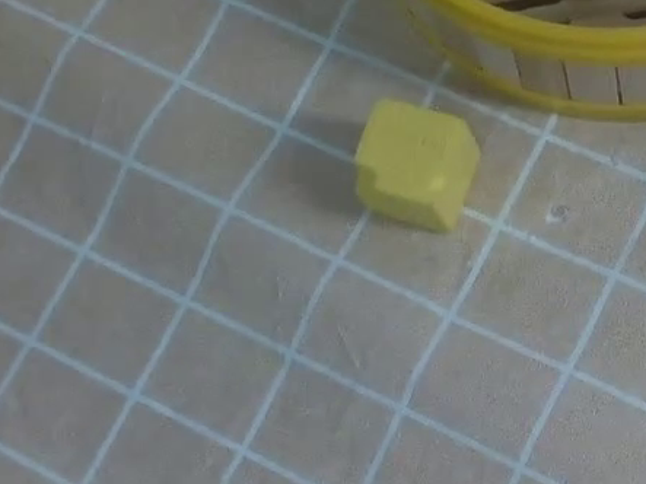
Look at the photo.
Prompt: Does the spot at pixel 522,461 lie farther from the camera than the spot at pixel 129,217? True or false?
Response: False.

Prompt: What depth would a depth sensor at the camera report for the spot at pixel 210,177 (cm)? A rough figure will do. Leave out the unit.
Response: 55

Prompt: Which of the spot at pixel 560,359 and the spot at pixel 57,156 is the camera farther from?
Response: spot at pixel 57,156

Prompt: From where this photo was taken, how far away is the spot at pixel 560,104 (cm)? A rough figure will do. Leave out the unit.
Response: 50

